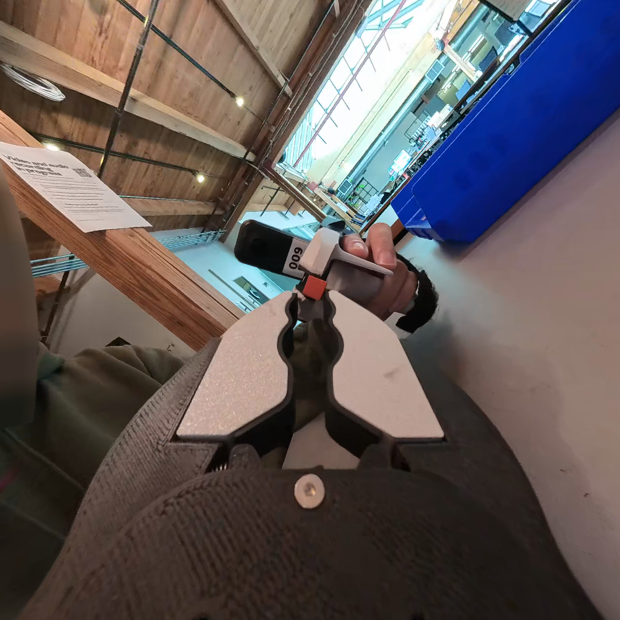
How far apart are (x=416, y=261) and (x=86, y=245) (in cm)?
108.9

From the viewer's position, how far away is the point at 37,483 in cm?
25.5

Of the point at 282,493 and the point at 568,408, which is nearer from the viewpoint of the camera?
the point at 282,493

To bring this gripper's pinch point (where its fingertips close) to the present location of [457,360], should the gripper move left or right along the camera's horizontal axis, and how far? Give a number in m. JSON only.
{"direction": "right", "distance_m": 0.111}

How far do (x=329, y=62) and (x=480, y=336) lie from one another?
229.12 inches

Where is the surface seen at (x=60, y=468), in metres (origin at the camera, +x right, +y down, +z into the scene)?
(-0.260, 0.165, 0.271)

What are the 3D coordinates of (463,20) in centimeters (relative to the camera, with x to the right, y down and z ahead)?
(260.8, -492.2, 441.8)

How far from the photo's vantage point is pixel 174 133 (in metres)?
3.437

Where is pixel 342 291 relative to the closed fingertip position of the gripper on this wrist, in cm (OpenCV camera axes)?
(2.6, -0.7, 6.8)

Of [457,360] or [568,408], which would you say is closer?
[568,408]

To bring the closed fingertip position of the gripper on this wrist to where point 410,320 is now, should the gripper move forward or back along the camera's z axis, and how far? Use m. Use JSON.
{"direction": "forward", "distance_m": 0.108}

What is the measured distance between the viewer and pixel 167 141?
344.0 cm

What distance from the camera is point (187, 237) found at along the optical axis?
4.608 metres

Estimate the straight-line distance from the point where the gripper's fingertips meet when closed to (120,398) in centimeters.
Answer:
34.8

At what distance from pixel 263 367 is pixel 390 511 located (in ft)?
0.161

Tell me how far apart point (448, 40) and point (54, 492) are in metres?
7.143

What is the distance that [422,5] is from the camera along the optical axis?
453.3cm

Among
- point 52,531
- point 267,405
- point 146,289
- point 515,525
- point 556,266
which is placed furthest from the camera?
point 146,289

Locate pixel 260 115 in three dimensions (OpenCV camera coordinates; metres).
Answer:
(-0.878, -3.462, 4.636)

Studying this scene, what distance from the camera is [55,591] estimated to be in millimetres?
41

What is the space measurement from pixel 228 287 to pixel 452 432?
4.919m

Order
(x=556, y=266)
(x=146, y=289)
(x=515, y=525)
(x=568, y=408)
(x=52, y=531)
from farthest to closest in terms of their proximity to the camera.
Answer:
(x=146, y=289) > (x=52, y=531) > (x=556, y=266) > (x=568, y=408) > (x=515, y=525)

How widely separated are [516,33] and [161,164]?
5.430 metres

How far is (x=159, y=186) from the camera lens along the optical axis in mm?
3897

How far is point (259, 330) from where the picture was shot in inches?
3.86

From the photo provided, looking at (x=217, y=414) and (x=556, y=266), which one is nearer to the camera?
(x=217, y=414)

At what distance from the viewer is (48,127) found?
2302mm
